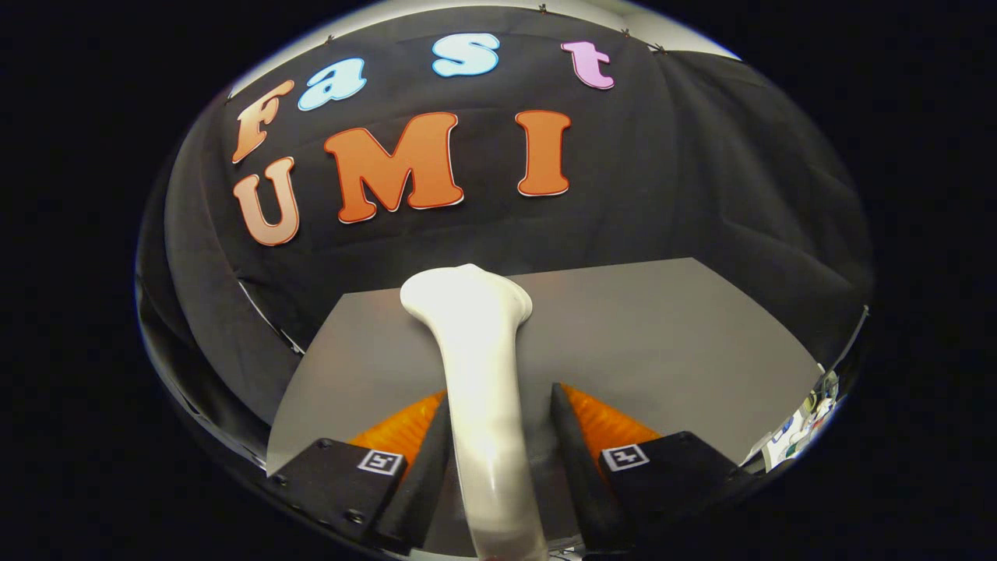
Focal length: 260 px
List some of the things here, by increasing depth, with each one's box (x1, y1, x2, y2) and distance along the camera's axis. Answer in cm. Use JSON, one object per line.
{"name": "orange letter", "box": [325, 112, 463, 224], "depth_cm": 55.7}
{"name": "orange letter", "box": [516, 111, 571, 196], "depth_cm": 68.2}

